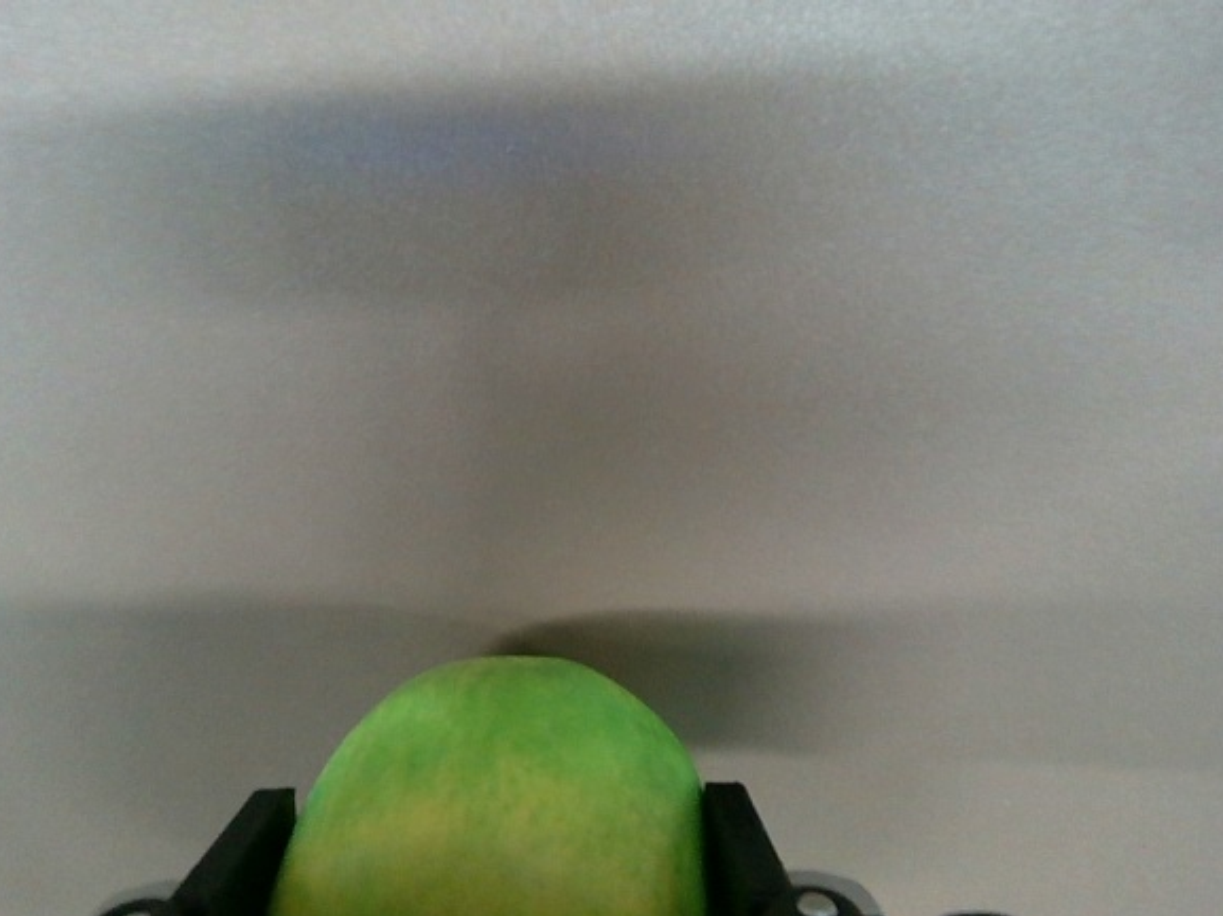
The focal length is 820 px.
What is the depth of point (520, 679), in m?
0.142
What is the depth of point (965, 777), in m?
0.174
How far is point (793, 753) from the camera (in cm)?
17.8
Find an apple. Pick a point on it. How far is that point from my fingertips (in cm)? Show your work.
Where the fingertips would meet: at (499, 811), depth: about 16.4 cm
Apple: at (494, 857), depth: about 11.5 cm
Forward = object depth - fingertip depth = 11.5 - 16.4 = -4.9 cm
Right of the fingertips: about 0.2 cm
Down from the fingertips: about -1.1 cm
Total distance = sqrt(forward^2 + right^2 + down^2) = sqrt((-4.9)^2 + 0.2^2 + (-1.1)^2) = 5.0 cm
